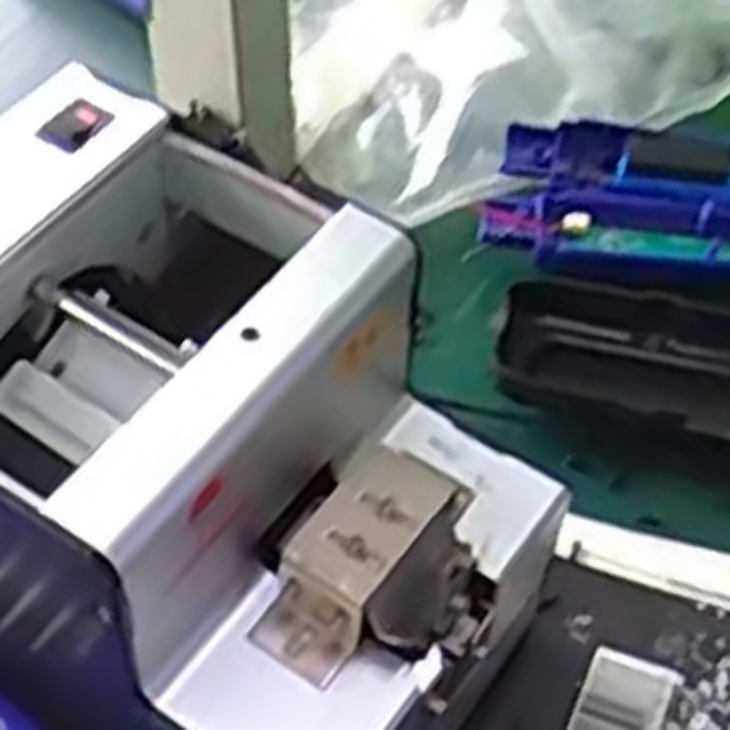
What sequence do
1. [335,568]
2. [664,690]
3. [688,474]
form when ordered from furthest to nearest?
[688,474] > [664,690] > [335,568]

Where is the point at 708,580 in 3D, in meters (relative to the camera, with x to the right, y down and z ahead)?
(0.111, 0.070, 0.463)

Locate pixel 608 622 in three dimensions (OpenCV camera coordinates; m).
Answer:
(0.078, 0.083, 0.458)

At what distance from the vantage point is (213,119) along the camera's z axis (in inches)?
21.04

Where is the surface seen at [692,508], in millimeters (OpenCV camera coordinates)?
(111, 49, 485)

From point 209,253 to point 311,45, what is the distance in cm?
20.6

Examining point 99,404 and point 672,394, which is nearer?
point 99,404

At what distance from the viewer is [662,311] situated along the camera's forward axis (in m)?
0.519

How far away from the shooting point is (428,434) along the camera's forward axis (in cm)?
40.9

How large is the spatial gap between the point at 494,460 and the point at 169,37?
217 millimetres

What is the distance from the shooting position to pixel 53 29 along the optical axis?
691mm

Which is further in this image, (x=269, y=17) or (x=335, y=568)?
(x=269, y=17)

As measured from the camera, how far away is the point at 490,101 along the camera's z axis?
0.580m

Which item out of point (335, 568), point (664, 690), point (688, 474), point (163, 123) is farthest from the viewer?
point (688, 474)

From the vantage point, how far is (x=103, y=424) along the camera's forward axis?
0.354 m

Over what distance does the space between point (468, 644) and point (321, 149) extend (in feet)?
0.851

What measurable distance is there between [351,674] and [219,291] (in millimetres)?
124

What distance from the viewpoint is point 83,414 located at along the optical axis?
356 mm

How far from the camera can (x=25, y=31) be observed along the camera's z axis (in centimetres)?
68.8

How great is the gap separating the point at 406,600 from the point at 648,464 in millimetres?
152

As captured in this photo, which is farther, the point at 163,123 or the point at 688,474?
the point at 688,474

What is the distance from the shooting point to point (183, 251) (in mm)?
419

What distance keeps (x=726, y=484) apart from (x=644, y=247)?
4.05 inches
